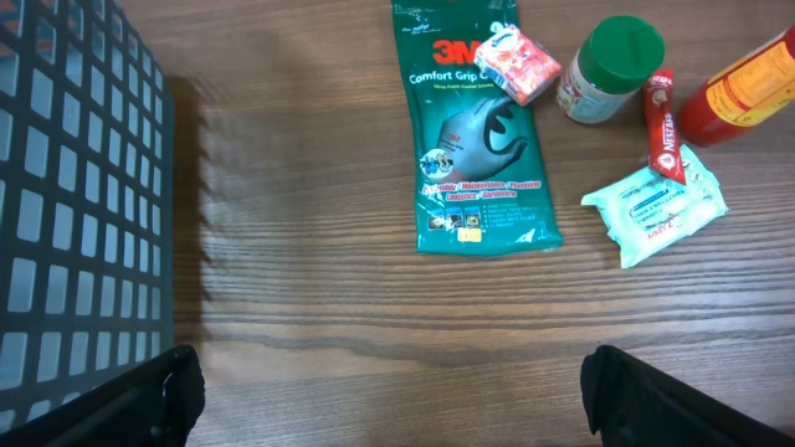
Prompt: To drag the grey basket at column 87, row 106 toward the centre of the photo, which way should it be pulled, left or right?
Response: right

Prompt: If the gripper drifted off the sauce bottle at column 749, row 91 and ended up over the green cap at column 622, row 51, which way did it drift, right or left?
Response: left

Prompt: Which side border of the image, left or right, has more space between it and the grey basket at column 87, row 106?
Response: right

